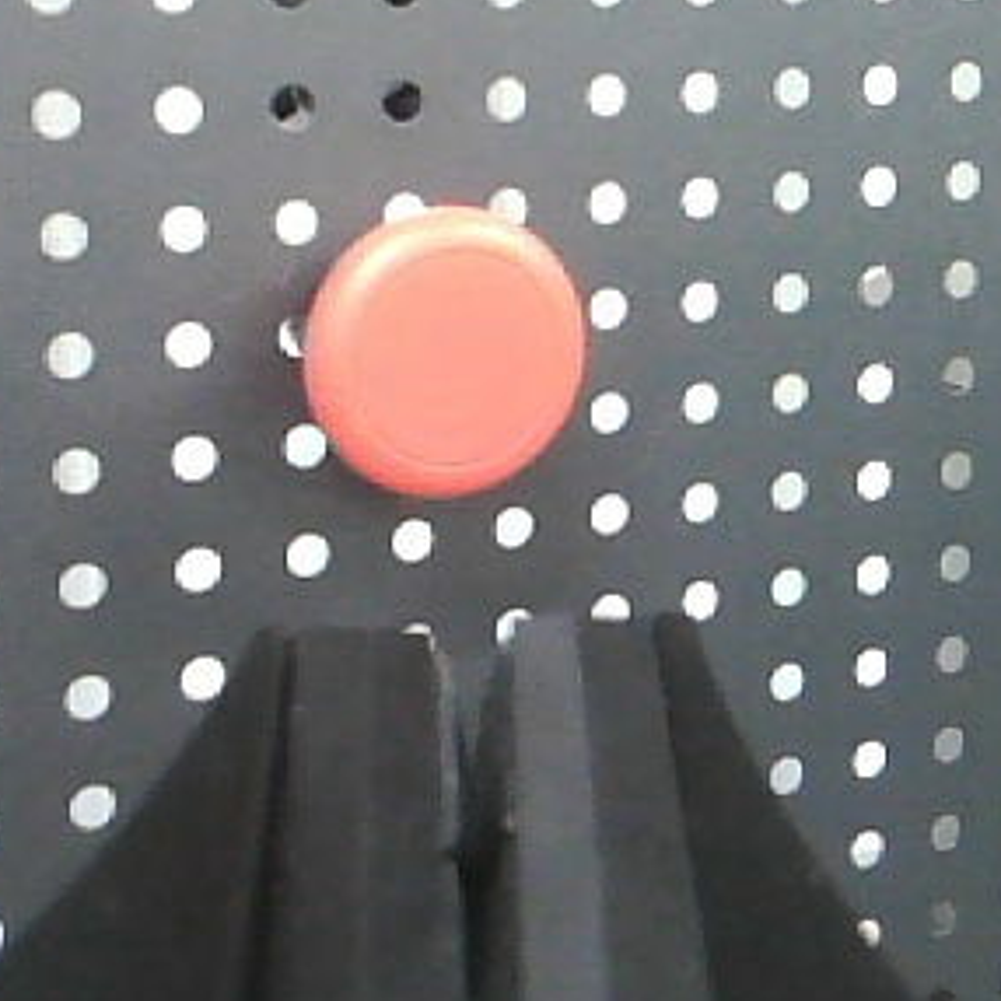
For my lab report, what is the width of the round red plastic button? No need to be exact. 4 centimetres
